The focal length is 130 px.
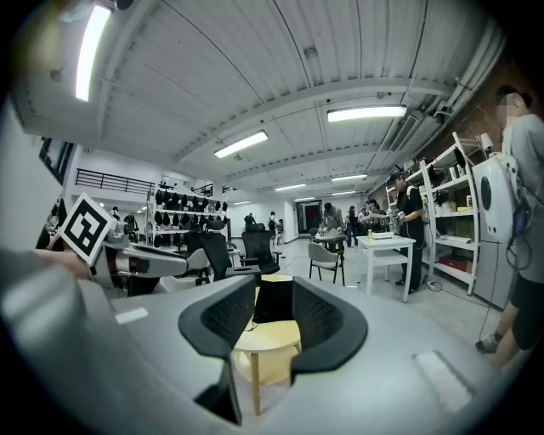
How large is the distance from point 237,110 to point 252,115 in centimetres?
26.9

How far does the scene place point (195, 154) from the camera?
8.705 ft

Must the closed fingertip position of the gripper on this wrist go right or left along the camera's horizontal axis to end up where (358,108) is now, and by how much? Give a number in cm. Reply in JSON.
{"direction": "right", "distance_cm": 108.3}

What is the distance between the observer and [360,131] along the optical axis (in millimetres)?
2079

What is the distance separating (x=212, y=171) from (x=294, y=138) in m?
2.729

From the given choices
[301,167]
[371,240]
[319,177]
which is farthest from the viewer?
[319,177]

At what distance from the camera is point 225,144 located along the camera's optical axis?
247.5 centimetres

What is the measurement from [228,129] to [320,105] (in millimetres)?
1517

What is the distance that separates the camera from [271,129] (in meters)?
2.181

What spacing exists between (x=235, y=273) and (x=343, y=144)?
11.012 ft

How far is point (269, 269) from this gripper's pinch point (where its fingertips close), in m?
1.751

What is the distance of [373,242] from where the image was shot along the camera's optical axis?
128.7cm

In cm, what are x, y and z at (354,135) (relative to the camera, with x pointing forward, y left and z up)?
(223.5, -169.7, 168.5)

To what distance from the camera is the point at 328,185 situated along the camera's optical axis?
4591 mm

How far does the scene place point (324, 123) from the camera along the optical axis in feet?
6.563

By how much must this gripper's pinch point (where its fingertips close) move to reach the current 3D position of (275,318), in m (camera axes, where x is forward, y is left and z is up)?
(0.292, -0.008, -0.335)

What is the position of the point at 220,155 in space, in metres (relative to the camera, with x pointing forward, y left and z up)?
(2.299, 1.094, 1.173)

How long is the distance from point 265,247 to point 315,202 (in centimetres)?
356.2

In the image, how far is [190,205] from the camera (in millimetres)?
2743

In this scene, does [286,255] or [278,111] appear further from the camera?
[286,255]

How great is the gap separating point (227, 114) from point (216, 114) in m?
0.182

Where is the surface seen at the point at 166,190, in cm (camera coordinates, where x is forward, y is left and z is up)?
(205.6, 216.2, 45.9)

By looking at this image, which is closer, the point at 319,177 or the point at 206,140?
the point at 206,140

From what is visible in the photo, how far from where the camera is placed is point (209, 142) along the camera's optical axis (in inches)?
82.78

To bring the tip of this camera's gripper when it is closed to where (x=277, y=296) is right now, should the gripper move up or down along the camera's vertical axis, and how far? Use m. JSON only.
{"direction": "down", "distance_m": 0.342}

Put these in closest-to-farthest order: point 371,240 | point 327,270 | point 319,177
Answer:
point 371,240 → point 327,270 → point 319,177

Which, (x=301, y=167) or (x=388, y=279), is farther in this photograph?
(x=301, y=167)
